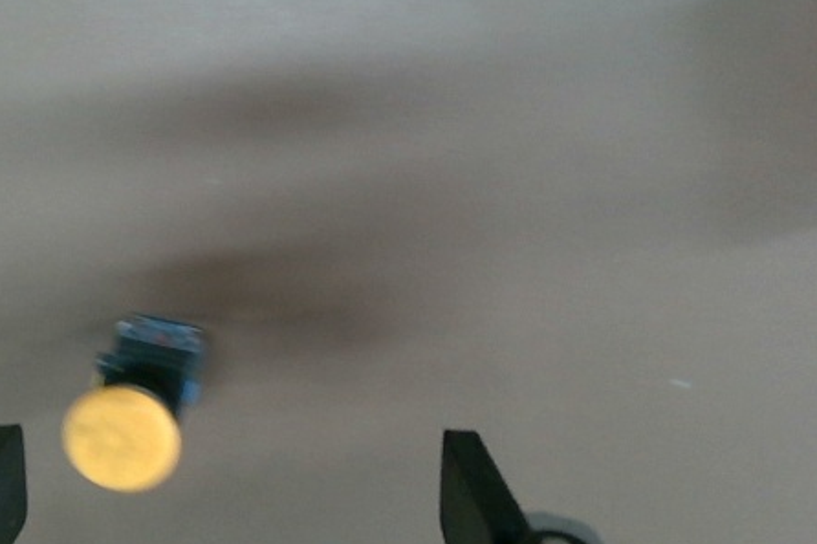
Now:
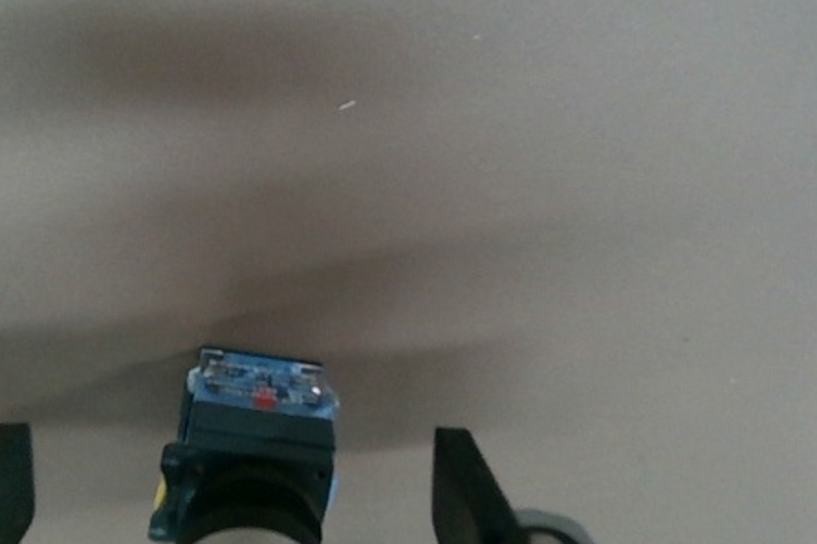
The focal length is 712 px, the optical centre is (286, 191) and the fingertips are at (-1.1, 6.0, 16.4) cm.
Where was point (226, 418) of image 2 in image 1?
[137, 346]
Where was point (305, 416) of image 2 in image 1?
[179, 349]
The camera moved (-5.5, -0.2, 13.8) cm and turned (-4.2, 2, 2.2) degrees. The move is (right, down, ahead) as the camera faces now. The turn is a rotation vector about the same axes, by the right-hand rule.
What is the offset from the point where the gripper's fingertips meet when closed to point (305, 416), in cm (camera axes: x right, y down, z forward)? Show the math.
Same point in image 1: (179, 349)
Lens distortion: small
With the camera's turn undone = (179, 349) rotated by (4.2, -2, -2.2) degrees = (160, 300)
Shift in x = 160 − 305 = -145 px
Pixels from centre = 160 − 286 = -126 px
Depth = (focal length × move right − pixels from centre × move ahead) / shift = (712 × (-5.5) − (-126) × 13.8) / (-145) = (-3916 − (-1738.8)) / (-145) = -2177.2 / (-145) = 15.0 cm
Right of the camera = (x − centre x) × depth / focal length = (305 − 286) × 15.0 / 712 = 0.4 cm
Down from the camera = (y − centre y) × depth / focal length = (416 − 191) × 15.0 / 712 = 4.7 cm
Offset = (right, down, depth) − fingertips = (0.4, 4.7, 15.0) − (-1.1, 6.0, 16.4) = (1.5, -1.3, -1.4) cm
Between the fingers? maybe
